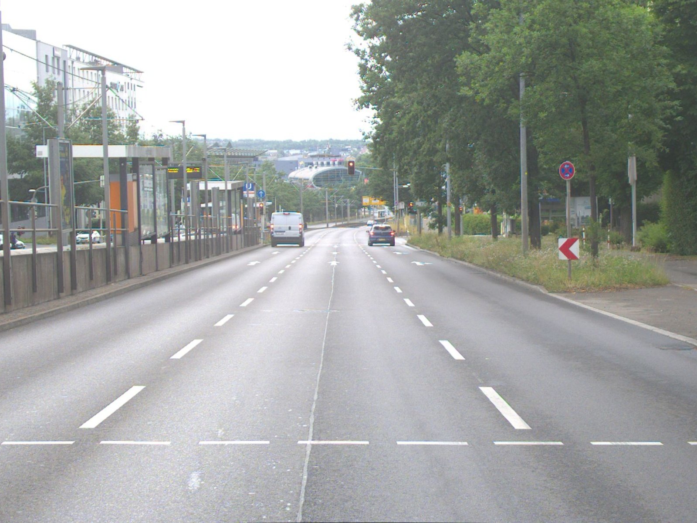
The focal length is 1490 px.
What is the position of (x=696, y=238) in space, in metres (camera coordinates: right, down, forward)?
(12.37, -0.80, 53.08)

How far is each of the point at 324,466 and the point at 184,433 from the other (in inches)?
78.5

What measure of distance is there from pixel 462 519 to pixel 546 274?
29.2 m

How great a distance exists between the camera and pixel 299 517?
8.05 m

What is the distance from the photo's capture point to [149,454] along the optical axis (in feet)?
33.5

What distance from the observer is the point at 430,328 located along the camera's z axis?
899 inches

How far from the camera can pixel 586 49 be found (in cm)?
3600

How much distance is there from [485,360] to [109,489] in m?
9.14

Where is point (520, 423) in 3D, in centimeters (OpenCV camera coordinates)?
(138, 129, 1197)

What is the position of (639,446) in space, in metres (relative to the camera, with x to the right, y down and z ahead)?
(2.07, 1.31, 10.62)

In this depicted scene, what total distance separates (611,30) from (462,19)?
934cm

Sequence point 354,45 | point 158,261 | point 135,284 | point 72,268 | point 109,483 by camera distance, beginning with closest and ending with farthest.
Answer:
point 109,483 → point 72,268 → point 135,284 → point 158,261 → point 354,45

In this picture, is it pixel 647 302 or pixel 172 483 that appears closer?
pixel 172 483

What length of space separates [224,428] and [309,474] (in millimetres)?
2256

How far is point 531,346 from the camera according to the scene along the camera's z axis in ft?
63.9

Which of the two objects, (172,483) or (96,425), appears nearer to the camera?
(172,483)

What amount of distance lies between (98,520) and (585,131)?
102ft

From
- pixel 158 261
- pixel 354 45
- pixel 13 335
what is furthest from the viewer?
pixel 354 45

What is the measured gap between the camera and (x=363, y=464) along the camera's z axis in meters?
9.84

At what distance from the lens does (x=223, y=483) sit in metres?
9.04

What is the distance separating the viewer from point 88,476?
9.28 m

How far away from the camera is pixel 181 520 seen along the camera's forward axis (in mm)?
8006

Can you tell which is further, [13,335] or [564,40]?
[564,40]
